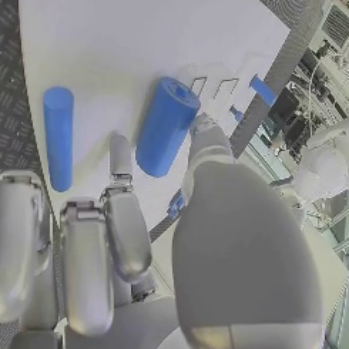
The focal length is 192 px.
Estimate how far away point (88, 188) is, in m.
0.156
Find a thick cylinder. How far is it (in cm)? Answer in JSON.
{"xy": [168, 124], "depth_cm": 13.2}
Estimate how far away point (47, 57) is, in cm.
7.0
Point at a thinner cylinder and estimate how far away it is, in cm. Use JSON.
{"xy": [59, 137], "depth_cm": 8.4}
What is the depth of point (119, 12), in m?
0.079
